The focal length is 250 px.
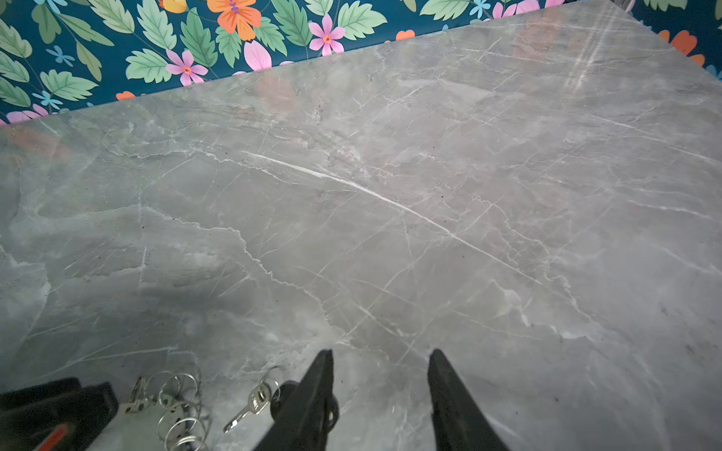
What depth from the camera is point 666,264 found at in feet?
0.624

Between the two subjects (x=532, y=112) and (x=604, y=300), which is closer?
(x=604, y=300)

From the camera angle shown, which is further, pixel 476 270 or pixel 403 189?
pixel 403 189

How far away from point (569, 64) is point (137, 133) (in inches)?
23.44

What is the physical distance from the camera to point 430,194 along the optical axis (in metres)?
0.250

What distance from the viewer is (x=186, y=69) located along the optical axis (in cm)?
43.4

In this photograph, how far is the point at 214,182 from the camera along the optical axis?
0.977 feet

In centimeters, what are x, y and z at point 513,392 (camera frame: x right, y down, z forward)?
(8.8, 10.7, 16.5)

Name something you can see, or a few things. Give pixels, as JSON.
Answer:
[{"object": "tag", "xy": [283, 394]}]

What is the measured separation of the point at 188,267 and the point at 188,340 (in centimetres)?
6.6

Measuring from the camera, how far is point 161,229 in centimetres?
27.2

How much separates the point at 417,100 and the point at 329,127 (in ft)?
0.377

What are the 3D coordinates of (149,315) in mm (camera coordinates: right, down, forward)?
(-203, 81, 225)

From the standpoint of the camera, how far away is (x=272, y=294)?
220 millimetres

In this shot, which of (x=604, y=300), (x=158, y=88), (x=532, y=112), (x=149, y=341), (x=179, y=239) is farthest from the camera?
(x=158, y=88)

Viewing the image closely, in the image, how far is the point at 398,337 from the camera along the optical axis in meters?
0.190

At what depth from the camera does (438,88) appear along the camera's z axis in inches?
12.97

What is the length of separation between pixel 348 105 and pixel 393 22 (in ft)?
0.618
